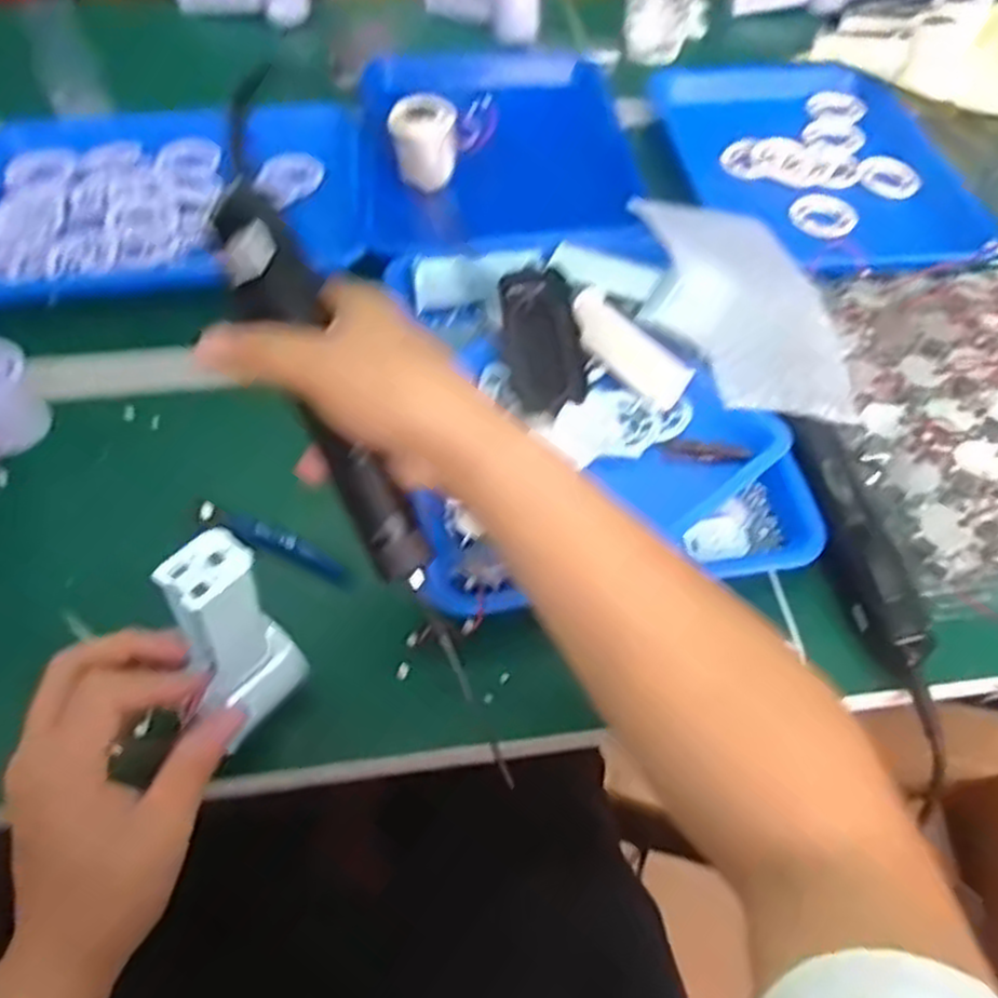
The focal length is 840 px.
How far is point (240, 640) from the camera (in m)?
0.389
